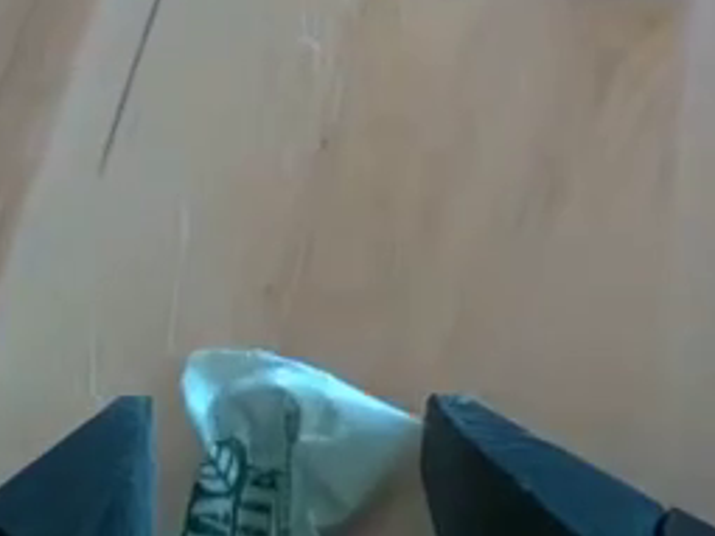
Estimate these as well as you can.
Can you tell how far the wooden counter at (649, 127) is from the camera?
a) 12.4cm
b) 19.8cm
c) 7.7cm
a) 12.4cm
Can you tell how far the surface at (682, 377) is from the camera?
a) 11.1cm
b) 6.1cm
a) 11.1cm
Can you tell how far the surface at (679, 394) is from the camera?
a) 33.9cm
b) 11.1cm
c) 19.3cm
b) 11.1cm
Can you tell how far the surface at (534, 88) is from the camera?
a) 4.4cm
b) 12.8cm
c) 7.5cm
b) 12.8cm
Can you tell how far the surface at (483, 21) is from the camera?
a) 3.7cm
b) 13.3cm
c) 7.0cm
b) 13.3cm
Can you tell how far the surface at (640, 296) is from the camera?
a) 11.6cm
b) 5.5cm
a) 11.6cm
